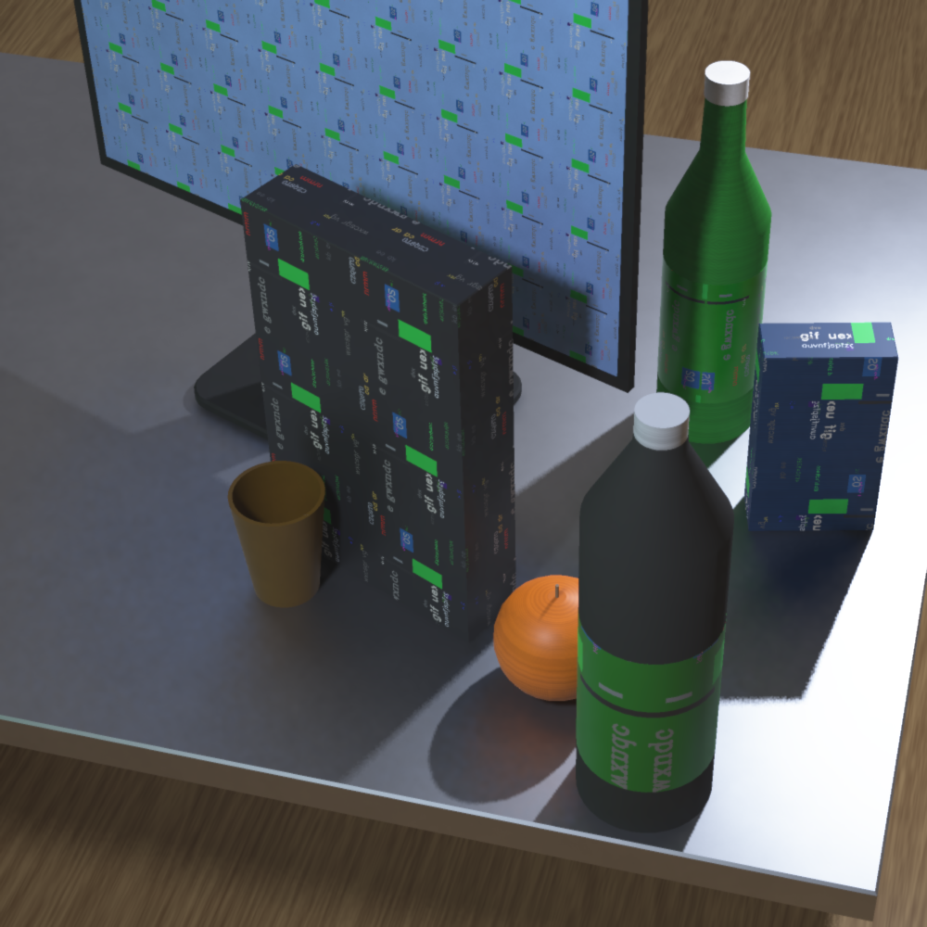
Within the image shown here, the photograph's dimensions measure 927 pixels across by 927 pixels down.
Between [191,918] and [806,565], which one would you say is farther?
[191,918]

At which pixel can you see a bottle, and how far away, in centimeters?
(715, 269), 148.3 centimeters

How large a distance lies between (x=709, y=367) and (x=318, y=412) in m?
0.310

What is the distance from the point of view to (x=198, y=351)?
1692 millimetres

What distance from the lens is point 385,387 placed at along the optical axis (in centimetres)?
134.4

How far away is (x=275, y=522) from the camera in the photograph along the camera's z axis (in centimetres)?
148.3

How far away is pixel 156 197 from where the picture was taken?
185.7 centimetres

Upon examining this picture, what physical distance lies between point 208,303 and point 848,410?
22.48 inches

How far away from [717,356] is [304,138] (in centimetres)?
33.9

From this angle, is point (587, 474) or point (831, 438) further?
point (587, 474)

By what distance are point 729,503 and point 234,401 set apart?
1.803 feet

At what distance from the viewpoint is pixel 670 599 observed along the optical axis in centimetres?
117.8

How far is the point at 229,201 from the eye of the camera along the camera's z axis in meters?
1.602

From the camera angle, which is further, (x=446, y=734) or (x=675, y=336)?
(x=675, y=336)

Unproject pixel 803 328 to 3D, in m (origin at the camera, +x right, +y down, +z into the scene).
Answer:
(0.233, -0.092, 1.434)

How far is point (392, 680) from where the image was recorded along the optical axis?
1.419 meters

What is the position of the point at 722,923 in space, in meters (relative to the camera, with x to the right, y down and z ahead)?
(0.254, 0.450, 2.050)

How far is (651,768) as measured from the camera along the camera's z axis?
1.276 meters
